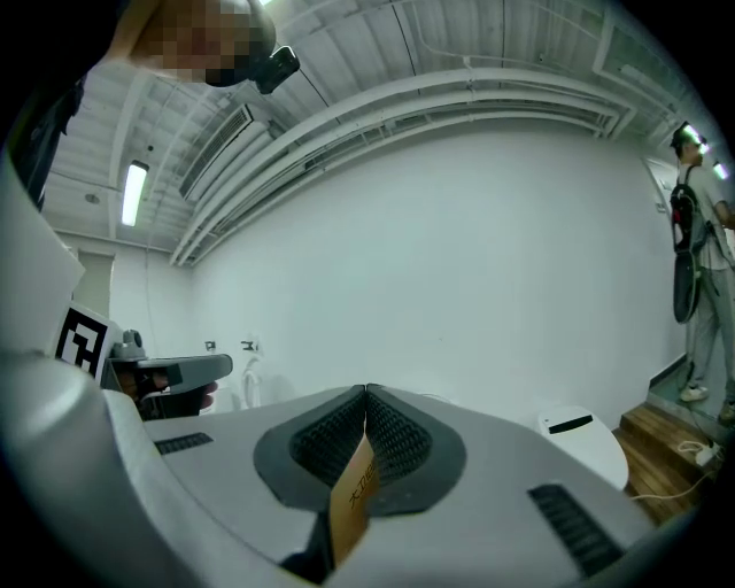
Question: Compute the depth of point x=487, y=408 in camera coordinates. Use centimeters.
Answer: 78.6

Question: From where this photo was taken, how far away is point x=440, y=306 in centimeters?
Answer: 96.7

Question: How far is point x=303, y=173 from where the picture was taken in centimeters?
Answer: 144.0

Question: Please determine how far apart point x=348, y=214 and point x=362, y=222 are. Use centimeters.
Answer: 15.3

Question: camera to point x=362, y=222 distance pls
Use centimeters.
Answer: 121.4

